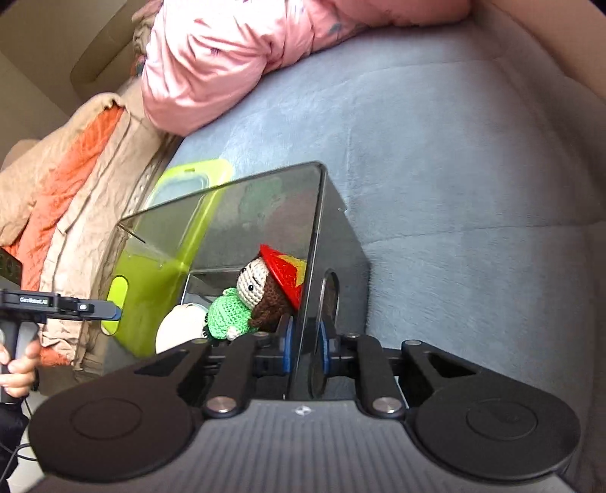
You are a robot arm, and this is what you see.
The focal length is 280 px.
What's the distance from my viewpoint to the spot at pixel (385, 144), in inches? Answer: 13.0 inches
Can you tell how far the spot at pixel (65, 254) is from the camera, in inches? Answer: 22.9 inches
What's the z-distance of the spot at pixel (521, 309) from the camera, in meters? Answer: 0.182 meters
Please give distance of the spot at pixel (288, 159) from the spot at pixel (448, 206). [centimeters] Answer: 25.0 centimeters
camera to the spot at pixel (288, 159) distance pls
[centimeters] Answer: 40.9 centimeters
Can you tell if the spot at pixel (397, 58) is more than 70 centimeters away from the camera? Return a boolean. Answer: false
